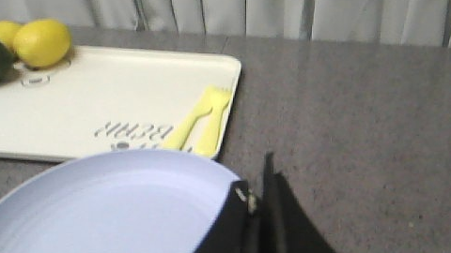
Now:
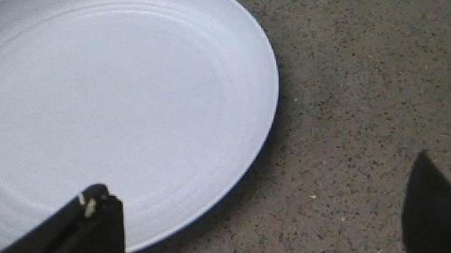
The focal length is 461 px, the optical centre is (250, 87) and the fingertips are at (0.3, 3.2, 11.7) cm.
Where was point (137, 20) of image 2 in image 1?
[151, 189]
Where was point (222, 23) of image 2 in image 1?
[220, 190]
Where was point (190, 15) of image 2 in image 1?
[194, 185]
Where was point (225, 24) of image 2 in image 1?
[223, 191]
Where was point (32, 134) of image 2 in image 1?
out of view
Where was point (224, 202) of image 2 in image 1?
out of view
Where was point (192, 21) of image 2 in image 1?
[196, 189]
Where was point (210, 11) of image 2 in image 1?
[212, 181]
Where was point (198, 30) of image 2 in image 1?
[201, 196]
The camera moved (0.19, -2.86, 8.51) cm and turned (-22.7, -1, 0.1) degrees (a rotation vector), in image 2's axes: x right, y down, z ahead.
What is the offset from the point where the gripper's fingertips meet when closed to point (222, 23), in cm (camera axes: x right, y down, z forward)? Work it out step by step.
Match in image 1: (220, 190)
Lens distortion: small, but the point shifts too little to triangulate reliably
Depth ≈ 33.5 cm
Right of the camera = (x - centre x) * depth / focal length = (222 - 250) * 33.5 / 461 = -2.0 cm
Down from the camera = (y - centre y) * depth / focal length = (23 - 87) * 33.5 / 461 = -4.7 cm
Offset = (right, down, depth) - fingertips = (-2.0, -4.7, 33.5) - (0.3, 3.2, 11.7) = (-2.3, -7.9, 21.8) cm
Between the fingers? no
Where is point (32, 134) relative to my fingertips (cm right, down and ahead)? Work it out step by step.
Match in image 1: out of view, so can't triangulate
Depth ≈ 29.5 cm
Right of the camera ≈ -13.8 cm
Down from the camera ≈ 3.0 cm
Offset = (right, down, depth) - fingertips = (-13.8, 3.0, 29.5) - (0.3, 3.2, 11.7) = (-14.1, -0.2, 17.8) cm
Between the fingers? no
